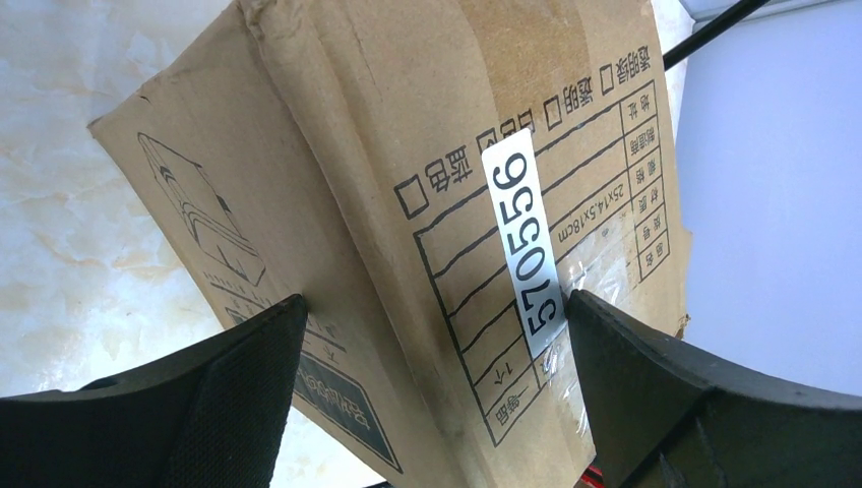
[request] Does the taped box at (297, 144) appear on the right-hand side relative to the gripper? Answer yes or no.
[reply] no
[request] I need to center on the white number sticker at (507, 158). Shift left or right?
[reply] right
